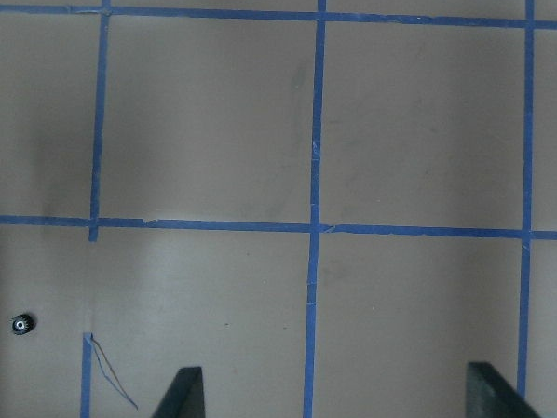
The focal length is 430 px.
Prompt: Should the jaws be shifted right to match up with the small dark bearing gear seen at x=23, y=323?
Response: No

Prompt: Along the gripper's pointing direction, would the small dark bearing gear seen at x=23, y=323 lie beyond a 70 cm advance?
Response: No

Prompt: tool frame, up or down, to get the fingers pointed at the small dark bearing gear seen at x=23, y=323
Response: Down

